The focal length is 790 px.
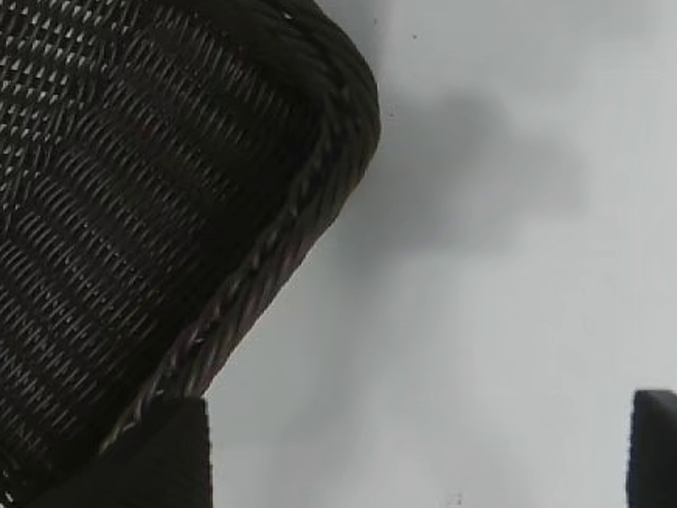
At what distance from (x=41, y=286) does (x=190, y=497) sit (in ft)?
0.945

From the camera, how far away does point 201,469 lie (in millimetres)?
117

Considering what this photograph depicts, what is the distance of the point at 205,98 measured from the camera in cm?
35.2

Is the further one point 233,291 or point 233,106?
point 233,106

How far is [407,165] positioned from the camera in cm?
32.8

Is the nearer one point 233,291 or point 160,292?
point 233,291

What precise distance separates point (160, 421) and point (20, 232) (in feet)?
0.981

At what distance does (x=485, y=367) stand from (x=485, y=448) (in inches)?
1.22

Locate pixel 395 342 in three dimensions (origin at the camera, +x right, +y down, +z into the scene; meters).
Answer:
(0.023, 0.036, 0.323)

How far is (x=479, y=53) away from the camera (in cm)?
32.2

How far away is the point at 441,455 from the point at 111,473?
0.233m

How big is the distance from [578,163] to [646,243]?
40 millimetres

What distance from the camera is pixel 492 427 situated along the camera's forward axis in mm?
307

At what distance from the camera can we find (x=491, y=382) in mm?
309

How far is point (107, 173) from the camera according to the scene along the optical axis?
1.207 ft

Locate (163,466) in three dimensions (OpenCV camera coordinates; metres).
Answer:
(-0.022, 0.027, 0.103)

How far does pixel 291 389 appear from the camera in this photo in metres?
0.337

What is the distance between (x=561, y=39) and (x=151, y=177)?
184 mm

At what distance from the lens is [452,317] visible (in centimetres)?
31.6

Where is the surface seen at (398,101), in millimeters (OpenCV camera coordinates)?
(25, -64, 332)
